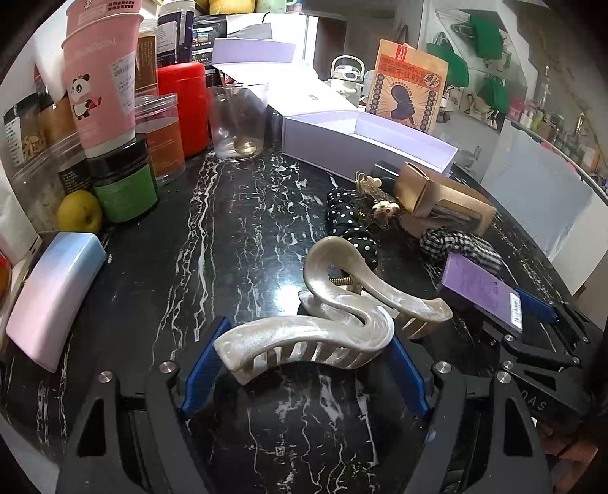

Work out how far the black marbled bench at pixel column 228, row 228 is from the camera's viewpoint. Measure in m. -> 0.198 m
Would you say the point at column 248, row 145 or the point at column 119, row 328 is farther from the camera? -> the point at column 248, row 145
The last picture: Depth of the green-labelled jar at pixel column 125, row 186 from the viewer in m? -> 0.167 m
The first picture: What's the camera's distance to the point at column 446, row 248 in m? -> 0.175 m
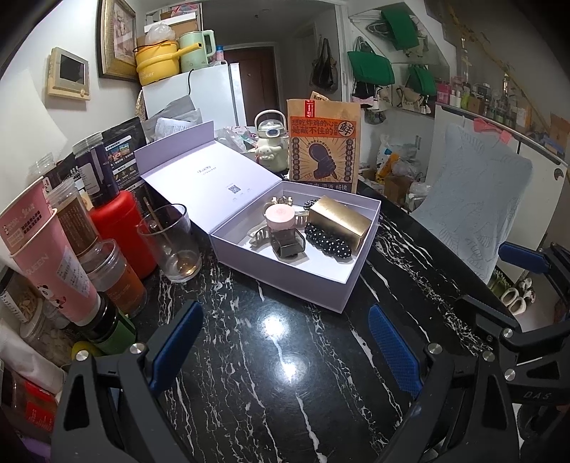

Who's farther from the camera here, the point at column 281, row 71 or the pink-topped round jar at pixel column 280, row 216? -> the point at column 281, row 71
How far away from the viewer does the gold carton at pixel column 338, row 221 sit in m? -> 0.342 m
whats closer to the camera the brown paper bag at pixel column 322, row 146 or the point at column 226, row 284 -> the point at column 226, row 284
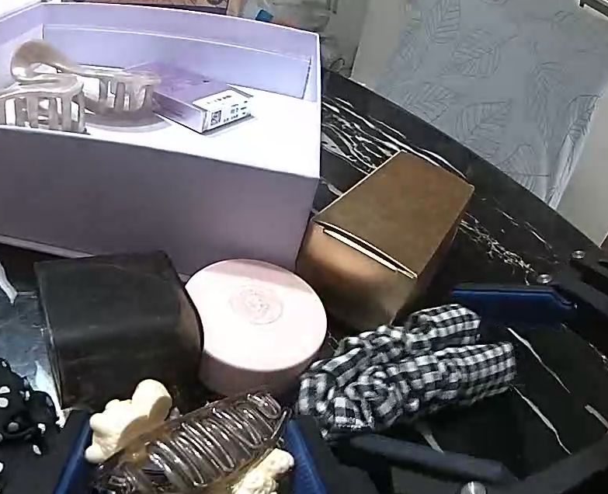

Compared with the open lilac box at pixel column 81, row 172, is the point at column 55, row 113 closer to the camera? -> no
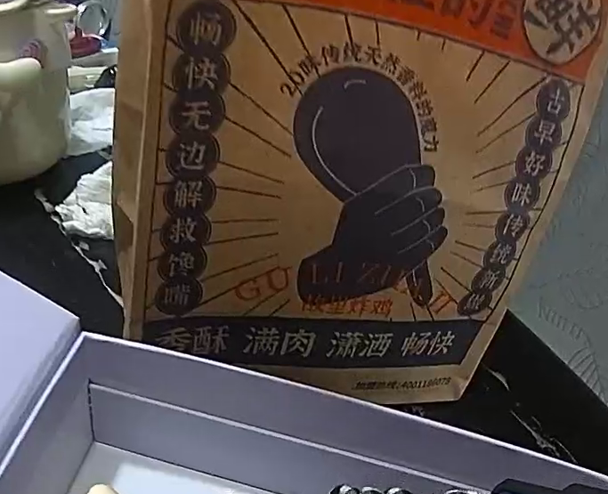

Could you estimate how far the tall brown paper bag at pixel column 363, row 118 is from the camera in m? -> 0.156 m
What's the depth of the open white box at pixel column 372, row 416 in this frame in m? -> 0.159 m
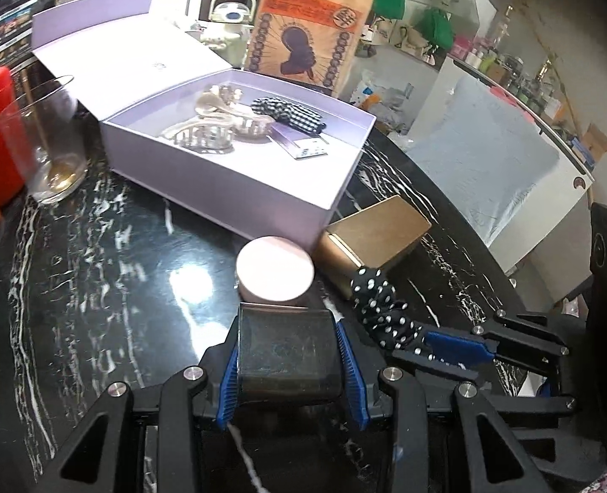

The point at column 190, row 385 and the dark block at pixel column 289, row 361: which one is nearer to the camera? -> the point at column 190, row 385
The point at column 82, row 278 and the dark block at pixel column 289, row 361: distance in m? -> 0.166 m
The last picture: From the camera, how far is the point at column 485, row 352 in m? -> 0.107 m
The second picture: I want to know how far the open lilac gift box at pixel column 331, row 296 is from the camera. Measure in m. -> 0.263 m
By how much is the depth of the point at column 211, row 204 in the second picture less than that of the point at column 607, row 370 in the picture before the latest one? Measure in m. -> 0.287 m
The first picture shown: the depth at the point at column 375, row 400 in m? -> 0.108 m
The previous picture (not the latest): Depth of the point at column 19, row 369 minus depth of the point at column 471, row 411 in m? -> -0.116 m
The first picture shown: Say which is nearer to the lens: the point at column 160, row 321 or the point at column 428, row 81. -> the point at column 160, row 321
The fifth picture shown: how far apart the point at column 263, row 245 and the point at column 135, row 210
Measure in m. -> 0.122 m
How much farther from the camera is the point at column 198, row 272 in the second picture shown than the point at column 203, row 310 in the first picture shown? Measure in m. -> 0.217 m
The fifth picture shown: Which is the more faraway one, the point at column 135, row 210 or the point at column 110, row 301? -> the point at column 135, row 210
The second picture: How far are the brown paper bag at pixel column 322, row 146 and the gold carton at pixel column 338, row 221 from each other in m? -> 0.191 m
